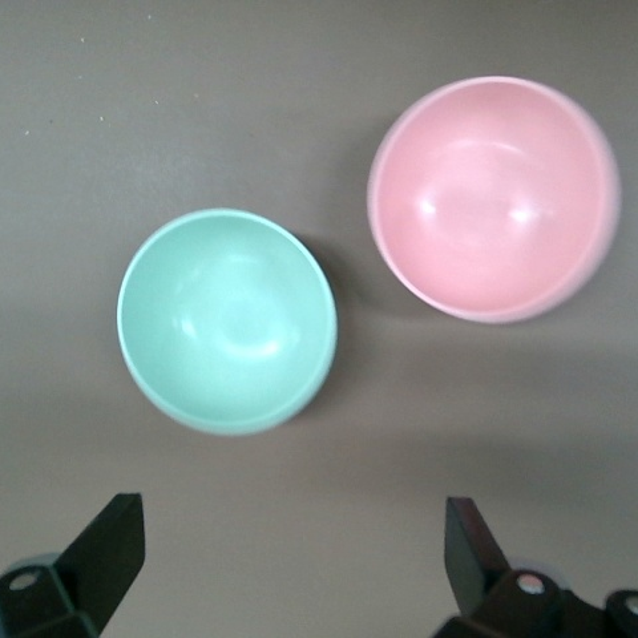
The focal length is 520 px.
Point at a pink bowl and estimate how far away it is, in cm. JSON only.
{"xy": [492, 198], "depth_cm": 33.1}
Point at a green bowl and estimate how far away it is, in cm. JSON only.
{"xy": [226, 320], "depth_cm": 36.0}
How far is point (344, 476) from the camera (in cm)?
37.3
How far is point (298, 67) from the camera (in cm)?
34.2
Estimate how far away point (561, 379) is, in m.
0.35
